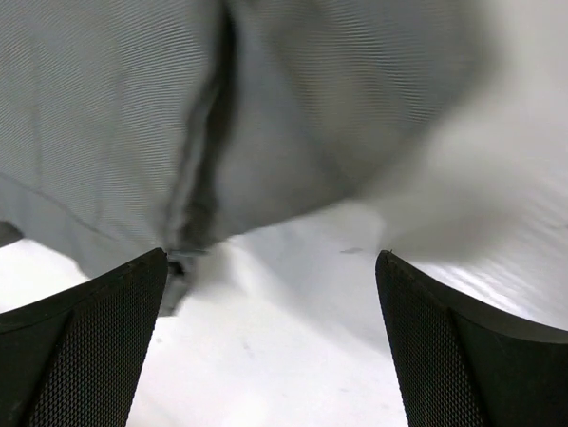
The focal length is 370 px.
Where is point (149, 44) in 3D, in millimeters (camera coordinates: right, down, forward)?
(-48, -60, 131)

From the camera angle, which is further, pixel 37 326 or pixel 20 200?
pixel 20 200

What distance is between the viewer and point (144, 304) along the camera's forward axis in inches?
4.98

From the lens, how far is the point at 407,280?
11.0 cm

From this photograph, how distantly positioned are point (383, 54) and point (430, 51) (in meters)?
0.01

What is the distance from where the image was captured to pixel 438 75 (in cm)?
11.8

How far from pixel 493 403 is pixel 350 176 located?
9.2 cm

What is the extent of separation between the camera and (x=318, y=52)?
0.12 meters

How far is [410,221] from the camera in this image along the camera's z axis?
14.4 centimetres

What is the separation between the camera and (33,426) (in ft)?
0.24

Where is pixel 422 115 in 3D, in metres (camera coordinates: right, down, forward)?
(0.047, -0.033, 0.125)

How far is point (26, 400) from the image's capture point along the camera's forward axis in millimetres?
70

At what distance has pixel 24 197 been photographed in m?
0.21

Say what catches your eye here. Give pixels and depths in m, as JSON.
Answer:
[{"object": "clothing", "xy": [210, 99], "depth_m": 0.136}]

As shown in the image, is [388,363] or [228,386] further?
[228,386]

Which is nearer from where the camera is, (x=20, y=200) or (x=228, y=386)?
(x=20, y=200)

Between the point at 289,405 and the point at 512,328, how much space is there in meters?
0.18

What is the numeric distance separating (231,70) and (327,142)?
4.3 cm
